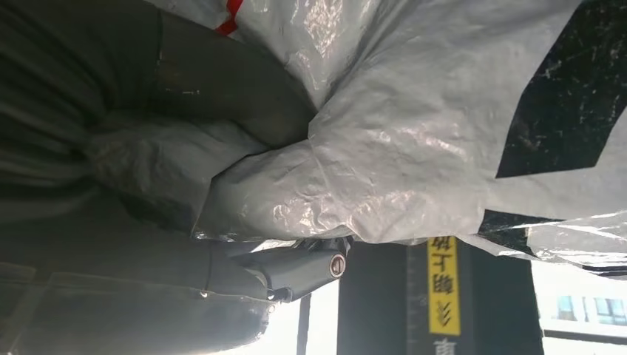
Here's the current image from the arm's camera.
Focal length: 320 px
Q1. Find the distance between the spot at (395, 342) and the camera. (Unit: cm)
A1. 24.6 cm.

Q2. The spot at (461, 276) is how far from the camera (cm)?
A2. 26.0 cm.

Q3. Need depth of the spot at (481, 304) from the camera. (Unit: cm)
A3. 25.6 cm.

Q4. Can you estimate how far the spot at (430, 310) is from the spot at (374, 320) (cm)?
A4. 4.6 cm.

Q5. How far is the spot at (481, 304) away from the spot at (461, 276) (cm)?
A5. 2.7 cm.

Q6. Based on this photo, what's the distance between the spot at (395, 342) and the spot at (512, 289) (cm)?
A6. 10.7 cm.

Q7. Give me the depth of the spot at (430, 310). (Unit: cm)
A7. 25.3 cm.

